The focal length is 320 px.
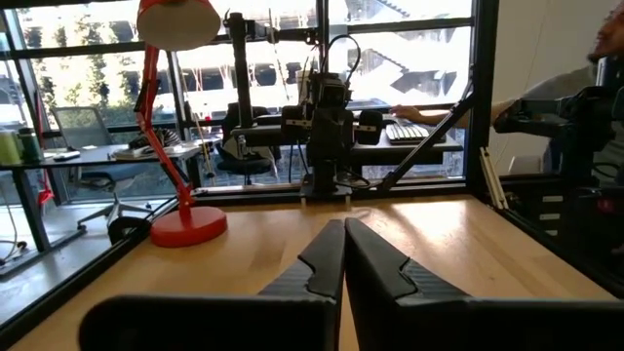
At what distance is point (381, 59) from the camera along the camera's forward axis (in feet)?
9.836

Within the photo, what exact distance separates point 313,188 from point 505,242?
0.419 meters

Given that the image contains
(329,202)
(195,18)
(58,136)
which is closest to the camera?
(195,18)

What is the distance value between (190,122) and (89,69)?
3.372ft

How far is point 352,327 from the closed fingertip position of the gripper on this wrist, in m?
0.290

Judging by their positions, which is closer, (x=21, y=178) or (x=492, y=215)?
(x=492, y=215)

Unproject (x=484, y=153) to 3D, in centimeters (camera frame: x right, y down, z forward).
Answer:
(39.1, -5.8, 72.7)

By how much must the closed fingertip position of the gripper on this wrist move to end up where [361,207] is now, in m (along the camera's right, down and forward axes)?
(0.095, 0.046, 0.614)

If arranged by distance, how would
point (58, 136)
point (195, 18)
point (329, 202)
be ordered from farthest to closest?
point (58, 136)
point (329, 202)
point (195, 18)

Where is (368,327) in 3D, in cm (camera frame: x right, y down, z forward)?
(1.4, 3.8, 8.1)

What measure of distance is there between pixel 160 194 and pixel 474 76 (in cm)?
301.5

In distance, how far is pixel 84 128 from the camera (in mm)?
2707

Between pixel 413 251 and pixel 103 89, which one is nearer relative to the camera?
pixel 413 251

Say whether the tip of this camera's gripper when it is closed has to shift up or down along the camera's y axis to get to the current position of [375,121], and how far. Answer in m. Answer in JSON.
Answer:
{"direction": "up", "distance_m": 0.129}

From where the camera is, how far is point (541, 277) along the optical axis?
1.396 ft

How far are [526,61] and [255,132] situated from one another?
1907 mm

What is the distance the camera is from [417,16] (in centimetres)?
289.0

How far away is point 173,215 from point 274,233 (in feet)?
0.746

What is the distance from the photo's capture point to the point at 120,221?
0.636 metres

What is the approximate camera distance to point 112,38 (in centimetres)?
290.7

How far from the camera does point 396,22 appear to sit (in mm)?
2915

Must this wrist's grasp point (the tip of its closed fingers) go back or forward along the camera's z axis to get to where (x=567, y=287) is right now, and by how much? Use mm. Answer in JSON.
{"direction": "forward", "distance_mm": 292}

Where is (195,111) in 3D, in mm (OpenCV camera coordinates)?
(-1228, -689, 3238)

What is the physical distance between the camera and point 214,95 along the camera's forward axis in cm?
320.2

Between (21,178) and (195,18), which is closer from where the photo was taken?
(195,18)

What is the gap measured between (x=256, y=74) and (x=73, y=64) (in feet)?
5.783

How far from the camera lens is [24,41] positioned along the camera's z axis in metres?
2.951
